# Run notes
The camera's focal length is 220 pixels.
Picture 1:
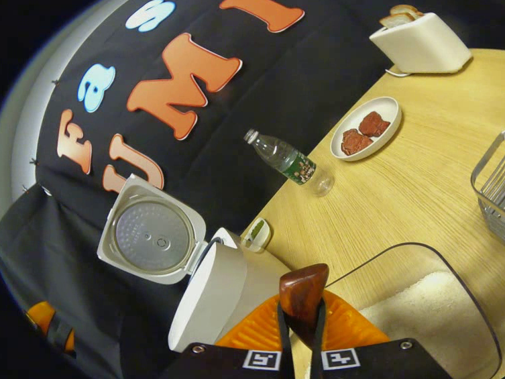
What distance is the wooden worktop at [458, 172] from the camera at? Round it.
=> Looks like 19 centimeters.
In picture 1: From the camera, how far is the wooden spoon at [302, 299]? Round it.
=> Close to 10 centimeters.
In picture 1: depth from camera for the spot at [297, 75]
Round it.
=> Depth: 60 centimeters.
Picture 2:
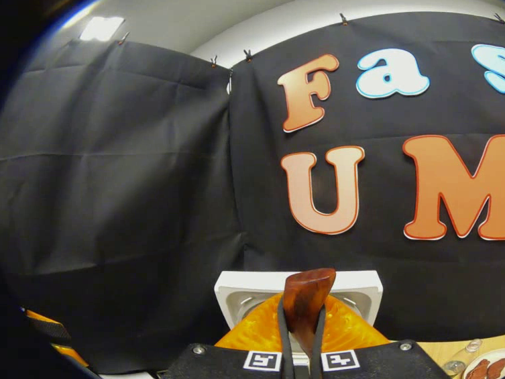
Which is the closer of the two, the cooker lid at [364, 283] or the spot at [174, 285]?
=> The cooker lid at [364, 283] is closer to the camera.
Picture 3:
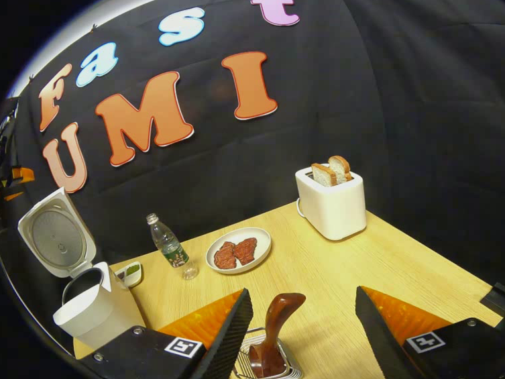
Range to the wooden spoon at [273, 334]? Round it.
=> Maybe 19 centimeters.
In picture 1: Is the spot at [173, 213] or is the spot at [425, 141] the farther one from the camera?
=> The spot at [173, 213] lies farther out.
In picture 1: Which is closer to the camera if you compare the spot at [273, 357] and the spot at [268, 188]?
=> I'd say the spot at [273, 357].
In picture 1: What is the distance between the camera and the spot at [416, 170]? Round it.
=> 26 centimeters or so.
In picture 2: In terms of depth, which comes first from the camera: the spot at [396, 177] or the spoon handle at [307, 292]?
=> That's the spoon handle at [307, 292].
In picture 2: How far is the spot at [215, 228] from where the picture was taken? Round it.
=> Approximately 88 centimeters.
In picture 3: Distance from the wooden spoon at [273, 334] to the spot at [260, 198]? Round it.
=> Just about 68 centimeters.
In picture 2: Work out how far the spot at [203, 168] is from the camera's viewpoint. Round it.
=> Looks like 89 centimeters.
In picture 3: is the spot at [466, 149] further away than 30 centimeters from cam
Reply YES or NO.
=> YES
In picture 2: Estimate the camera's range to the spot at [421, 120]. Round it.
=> Close to 41 centimeters.
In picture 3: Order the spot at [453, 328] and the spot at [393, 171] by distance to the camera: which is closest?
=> That would be the spot at [453, 328].
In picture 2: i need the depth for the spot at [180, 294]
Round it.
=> Around 72 centimeters.
